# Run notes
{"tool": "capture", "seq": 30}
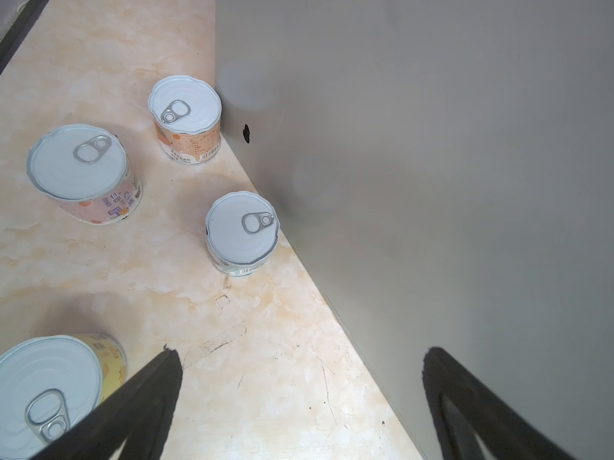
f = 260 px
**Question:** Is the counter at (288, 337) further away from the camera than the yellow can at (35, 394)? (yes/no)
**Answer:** yes

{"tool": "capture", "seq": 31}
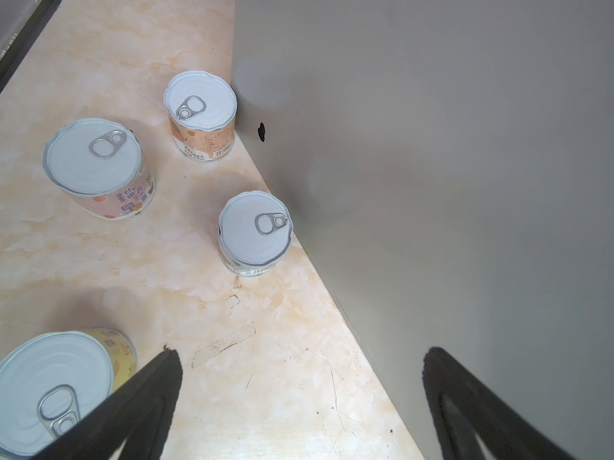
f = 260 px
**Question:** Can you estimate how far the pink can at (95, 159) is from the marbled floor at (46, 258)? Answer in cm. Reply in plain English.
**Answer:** The pink can at (95, 159) lies at a distance from the marbled floor at (46, 258) of about 10.6 cm.

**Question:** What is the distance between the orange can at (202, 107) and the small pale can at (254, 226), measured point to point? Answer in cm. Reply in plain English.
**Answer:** The distance separating the orange can at (202, 107) and the small pale can at (254, 226) is roughly 13.7 cm.

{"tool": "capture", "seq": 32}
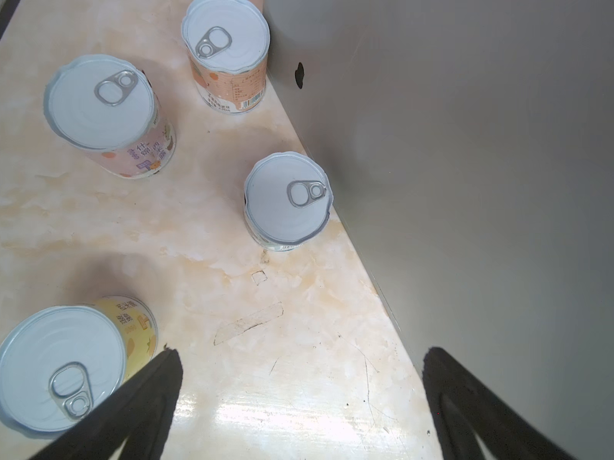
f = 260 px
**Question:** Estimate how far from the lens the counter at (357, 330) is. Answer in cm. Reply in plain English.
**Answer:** From the lens, the counter at (357, 330) is about 26.9 cm away.

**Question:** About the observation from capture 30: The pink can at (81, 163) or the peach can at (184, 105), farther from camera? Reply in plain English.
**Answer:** As for the pink can at (81, 163) and the peach can at (184, 105), the farther away is the peach can.

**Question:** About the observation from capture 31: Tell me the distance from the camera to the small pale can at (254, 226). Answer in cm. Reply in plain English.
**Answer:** Looking through the camera, the small pale can at (254, 226) is about 25.5 cm away.

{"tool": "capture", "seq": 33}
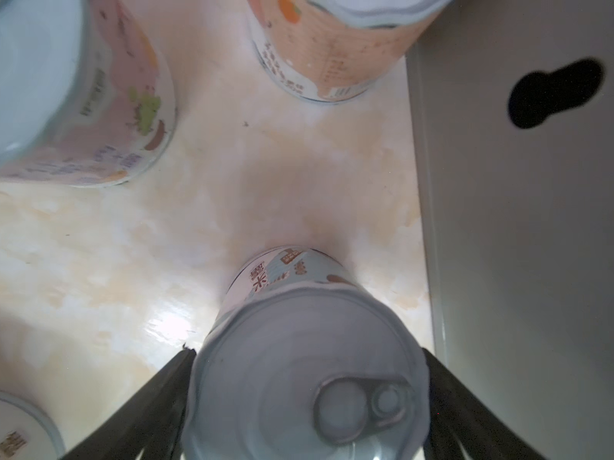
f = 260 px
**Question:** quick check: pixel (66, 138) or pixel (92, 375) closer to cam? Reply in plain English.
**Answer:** Of the two, pixel (66, 138) and pixel (92, 375), the one nearest the camera is pixel (66, 138).

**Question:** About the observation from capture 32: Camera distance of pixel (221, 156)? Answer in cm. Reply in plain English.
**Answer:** The distance between the lens and pixel (221, 156) is 26.2 cm.

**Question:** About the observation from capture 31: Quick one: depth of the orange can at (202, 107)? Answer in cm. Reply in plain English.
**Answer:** Looking through the camera, the orange can at (202, 107) is about 27.2 cm away.

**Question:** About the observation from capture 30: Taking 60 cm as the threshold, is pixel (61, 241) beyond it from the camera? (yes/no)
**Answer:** no

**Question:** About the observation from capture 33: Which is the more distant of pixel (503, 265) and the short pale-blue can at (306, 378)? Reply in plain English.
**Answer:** Seen from the camera, of pixel (503, 265) and the short pale-blue can at (306, 378) the further one is pixel (503, 265).

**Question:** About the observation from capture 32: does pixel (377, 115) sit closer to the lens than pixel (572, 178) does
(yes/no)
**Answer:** no

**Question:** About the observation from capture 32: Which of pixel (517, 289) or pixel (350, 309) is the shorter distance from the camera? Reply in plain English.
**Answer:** Weighing pixel (517, 289) against pixel (350, 309) for camera distance, the nearer is pixel (517, 289).

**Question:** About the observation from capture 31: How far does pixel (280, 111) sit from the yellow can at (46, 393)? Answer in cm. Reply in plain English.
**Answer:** Measured in 3D, the distance from the yellow can at (46, 393) to pixel (280, 111) is 26.5 cm.

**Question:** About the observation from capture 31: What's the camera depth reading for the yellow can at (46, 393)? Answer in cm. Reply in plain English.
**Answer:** The yellow can at (46, 393) lies at roughly 17.7 cm from the camera.

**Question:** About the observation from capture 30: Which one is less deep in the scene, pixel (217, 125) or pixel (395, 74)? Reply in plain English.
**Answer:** Of pixel (395, 74) and pixel (217, 125), the one nearer the lens is pixel (395, 74).

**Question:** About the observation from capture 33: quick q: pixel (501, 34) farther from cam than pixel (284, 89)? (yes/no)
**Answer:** no

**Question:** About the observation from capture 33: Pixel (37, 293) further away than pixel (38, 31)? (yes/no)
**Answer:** yes

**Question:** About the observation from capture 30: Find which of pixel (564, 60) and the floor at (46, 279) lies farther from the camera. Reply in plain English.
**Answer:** Ranking pixel (564, 60) and the floor at (46, 279) by depth, the farther comes out as the floor at (46, 279).

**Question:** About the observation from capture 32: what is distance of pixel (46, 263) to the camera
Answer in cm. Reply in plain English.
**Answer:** Pixel (46, 263) sits 21.7 cm from the camera.

